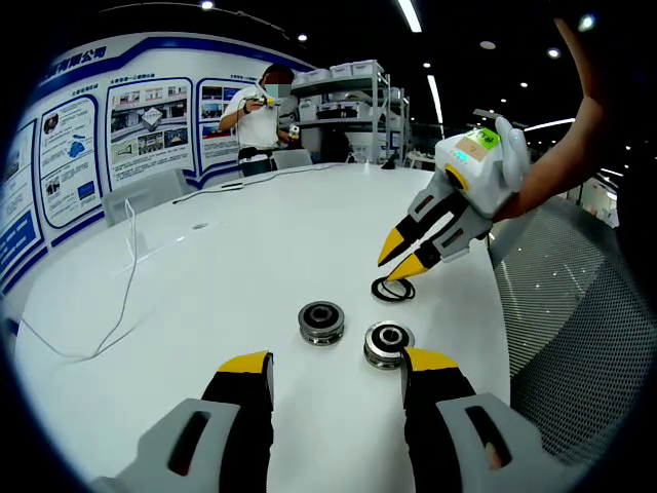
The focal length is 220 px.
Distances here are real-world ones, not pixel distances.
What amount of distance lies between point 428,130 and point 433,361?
657.3cm

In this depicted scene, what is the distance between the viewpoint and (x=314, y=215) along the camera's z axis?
490 mm

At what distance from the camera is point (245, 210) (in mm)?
552

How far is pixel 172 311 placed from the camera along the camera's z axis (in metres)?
0.20

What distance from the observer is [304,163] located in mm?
1638

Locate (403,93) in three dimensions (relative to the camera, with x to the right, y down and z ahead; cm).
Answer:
(117.6, -267.5, 282.5)

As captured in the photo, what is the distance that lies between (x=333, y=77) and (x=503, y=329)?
2924 mm

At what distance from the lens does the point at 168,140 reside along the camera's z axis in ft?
4.63

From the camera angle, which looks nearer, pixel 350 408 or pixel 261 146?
pixel 350 408

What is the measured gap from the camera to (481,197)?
0.464ft

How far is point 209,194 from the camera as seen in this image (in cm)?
79.5

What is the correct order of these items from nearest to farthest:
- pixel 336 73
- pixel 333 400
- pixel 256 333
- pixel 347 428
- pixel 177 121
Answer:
pixel 347 428
pixel 333 400
pixel 256 333
pixel 177 121
pixel 336 73

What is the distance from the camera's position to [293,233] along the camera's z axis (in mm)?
399

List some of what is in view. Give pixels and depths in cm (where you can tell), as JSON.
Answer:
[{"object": "rings", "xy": [392, 291]}, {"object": "wheels", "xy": [320, 321], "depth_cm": 18.0}]

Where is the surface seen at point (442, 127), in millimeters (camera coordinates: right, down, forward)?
(3085, -3539, 4889)

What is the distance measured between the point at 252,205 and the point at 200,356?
1.629 feet

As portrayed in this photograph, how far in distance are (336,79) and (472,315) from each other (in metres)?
2.74

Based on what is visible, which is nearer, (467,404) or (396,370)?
(467,404)
